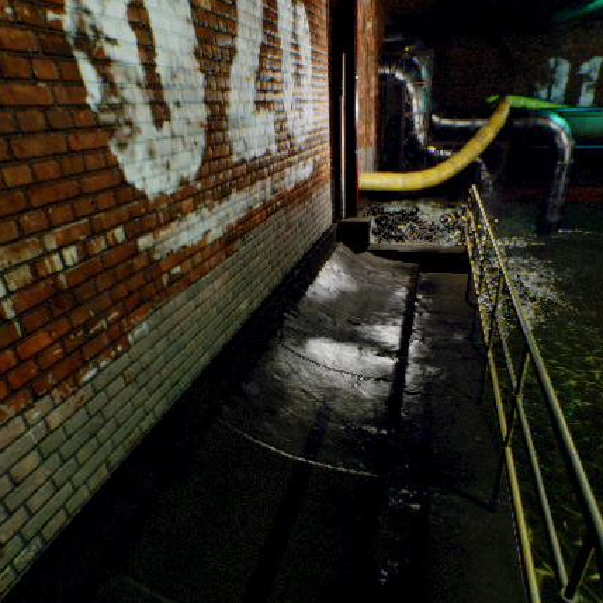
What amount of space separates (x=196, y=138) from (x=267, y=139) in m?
1.46

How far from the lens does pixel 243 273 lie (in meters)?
4.16

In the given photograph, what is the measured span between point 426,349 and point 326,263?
2134 mm

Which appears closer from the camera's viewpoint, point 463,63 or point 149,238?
point 149,238

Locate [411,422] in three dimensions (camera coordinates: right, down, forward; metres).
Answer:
(0.96, 1.07, 3.76)

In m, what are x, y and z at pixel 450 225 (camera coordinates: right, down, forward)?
(3.43, -1.67, 10.37)

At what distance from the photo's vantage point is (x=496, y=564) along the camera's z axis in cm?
245

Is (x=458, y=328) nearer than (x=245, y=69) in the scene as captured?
No

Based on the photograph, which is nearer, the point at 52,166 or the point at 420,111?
the point at 52,166

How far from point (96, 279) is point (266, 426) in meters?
1.67

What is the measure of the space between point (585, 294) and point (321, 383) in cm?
1799

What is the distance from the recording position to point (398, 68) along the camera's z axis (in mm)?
11932

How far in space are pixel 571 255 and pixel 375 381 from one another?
17.6 meters

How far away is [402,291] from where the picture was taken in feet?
20.6

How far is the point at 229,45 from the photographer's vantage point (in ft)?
12.3

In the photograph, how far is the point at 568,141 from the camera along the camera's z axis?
12.3 meters

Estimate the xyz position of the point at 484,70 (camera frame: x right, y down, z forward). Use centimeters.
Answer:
(735, -902, 1880)

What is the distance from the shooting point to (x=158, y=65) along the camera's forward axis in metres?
2.85

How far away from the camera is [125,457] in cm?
257

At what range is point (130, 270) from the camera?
8.56ft

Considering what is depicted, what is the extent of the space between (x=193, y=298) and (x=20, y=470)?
5.30 feet

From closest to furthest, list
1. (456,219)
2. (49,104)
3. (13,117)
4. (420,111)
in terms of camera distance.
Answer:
(13,117)
(49,104)
(456,219)
(420,111)

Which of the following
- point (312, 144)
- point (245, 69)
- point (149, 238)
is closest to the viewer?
point (149, 238)
